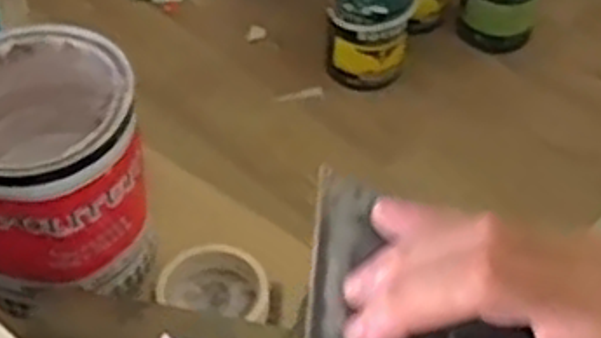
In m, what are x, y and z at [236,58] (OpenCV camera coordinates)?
(-0.136, -0.234, 2.247)

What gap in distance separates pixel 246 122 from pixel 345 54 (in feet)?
0.908

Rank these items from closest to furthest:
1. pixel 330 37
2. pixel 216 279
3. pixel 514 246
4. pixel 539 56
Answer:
pixel 514 246 → pixel 216 279 → pixel 330 37 → pixel 539 56

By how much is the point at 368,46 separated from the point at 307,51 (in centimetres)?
15.7

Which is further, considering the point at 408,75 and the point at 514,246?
the point at 408,75

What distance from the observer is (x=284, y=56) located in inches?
86.97

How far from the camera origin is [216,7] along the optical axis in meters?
2.234

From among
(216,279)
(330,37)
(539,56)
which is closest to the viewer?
(216,279)

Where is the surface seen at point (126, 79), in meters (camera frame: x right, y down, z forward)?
(-0.139, -0.071, 0.844)

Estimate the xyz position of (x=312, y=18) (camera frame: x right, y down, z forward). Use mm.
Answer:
(25, -312, 2203)

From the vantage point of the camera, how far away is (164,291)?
93.1 cm

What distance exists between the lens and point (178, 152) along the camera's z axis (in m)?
2.075

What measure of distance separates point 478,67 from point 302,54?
366 millimetres

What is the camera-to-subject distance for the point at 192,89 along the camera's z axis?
90.38 inches

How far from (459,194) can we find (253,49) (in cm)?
52.7

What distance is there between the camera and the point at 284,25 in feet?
7.235

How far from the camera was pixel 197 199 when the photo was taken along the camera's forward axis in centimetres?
104.8

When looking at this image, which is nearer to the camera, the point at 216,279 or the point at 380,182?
the point at 216,279

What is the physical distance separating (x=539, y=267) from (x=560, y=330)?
0.020 meters

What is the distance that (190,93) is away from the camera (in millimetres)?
2298

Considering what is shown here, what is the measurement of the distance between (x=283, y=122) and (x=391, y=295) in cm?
185.5

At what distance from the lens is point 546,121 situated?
2.190 meters
